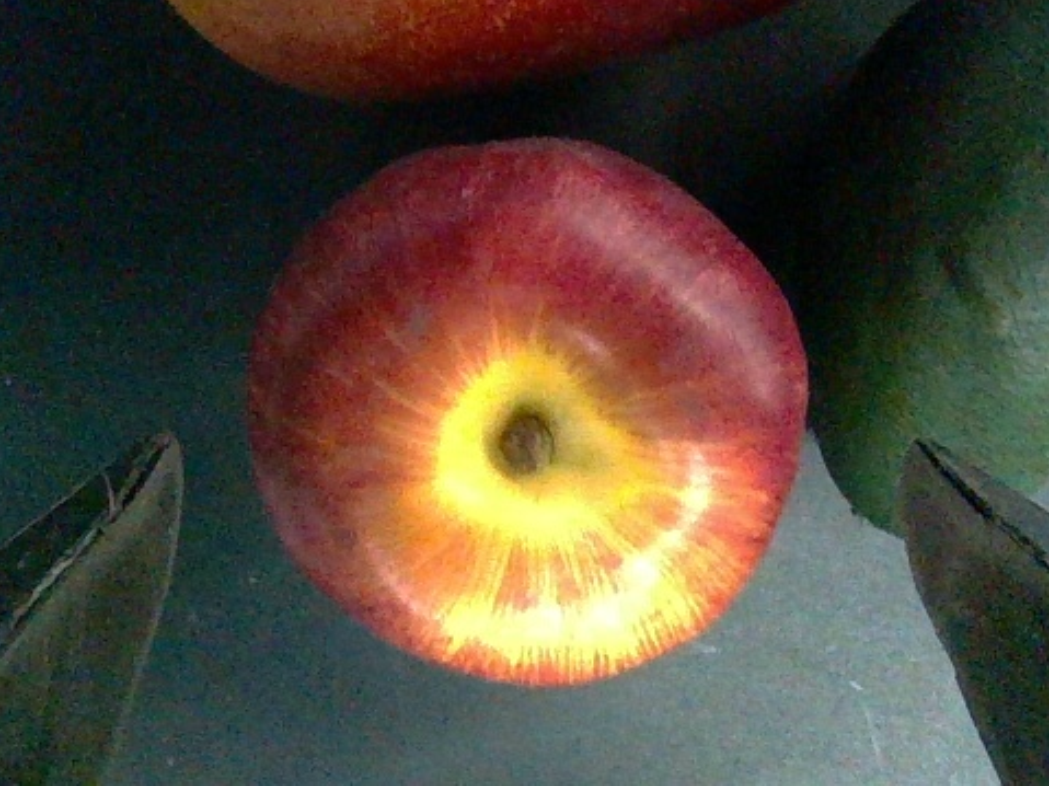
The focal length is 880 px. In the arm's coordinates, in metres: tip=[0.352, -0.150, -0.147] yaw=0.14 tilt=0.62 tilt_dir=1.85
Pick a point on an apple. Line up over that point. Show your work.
Apple: at (528, 412)
Spot straight below the gripper: (535, 466)
Error right in the picture ~ -0.001 m
Error up in the picture ~ 0.006 m
Picture right, in the arm's axes = (cos(yaw), sin(yaw)) = (cos(0.14), sin(0.14)) = (0.990, 0.140)
Picture up, in the arm's axes = (-sin(yaw), cos(yaw)) = (-0.140, 0.990)
Move = error right * picture right + error up * picture up = -0.001 * (0.990, 0.140) + 0.006 * (-0.140, 0.990) = (-0.002, 0.006) m
Goal = tip + move = (0.352, -0.150) + (-0.002, 0.006) = (0.350, -0.144) m
Length of the move = sqrt((-0.002)**2 + 0.006**2) = 0.006 m
Lined up to begin with (within 0.02 m)? 0.006 < 0.02, so yes
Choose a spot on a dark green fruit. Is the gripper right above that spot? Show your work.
Dark green fruit: at (1006, 220)
Spot straight below the gripper: (535, 466)
Error right in the picture ~ 0.060 m
Error up in the picture ~ 0.031 m
Picture right, in the arm's axes = (cos(yaw), sin(yaw)) = (cos(0.14), sin(0.14)) = (0.990, 0.140)
Picture up, in the arm's axes = (-sin(yaw), cos(yaw)) = (-0.140, 0.990)
Move = error right * picture right + error up * picture up = 0.060 * (0.990, 0.140) + 0.031 * (-0.140, 0.990) = (0.055, 0.039) m
Goal = tip + move = (0.352, -0.150) + (0.055, 0.039) = (0.407, -0.111) m
Length of the move = sqrt(0.055**2 + 0.039**2) = 0.067 m
Lined up (within 0.02 m)? 0.067 >= 0.02, so no
